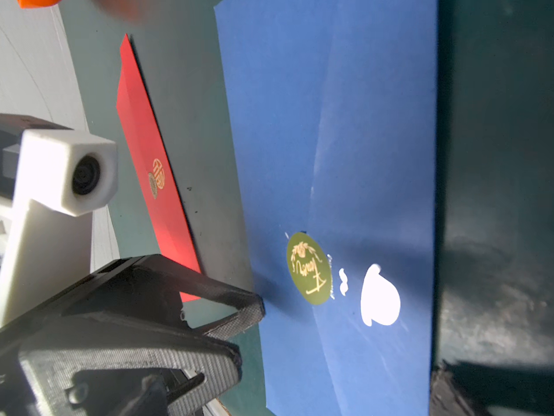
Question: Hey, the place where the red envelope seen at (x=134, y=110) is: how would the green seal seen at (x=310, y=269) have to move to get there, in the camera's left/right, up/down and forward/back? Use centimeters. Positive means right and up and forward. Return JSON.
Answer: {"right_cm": -15.9, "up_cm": 12.2, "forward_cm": 15.0}

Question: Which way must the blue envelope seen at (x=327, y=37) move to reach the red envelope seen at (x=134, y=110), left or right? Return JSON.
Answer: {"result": "left"}

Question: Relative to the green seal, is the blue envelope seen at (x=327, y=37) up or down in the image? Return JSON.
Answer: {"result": "up"}

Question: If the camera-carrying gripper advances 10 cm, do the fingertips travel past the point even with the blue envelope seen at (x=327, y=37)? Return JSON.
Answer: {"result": true}

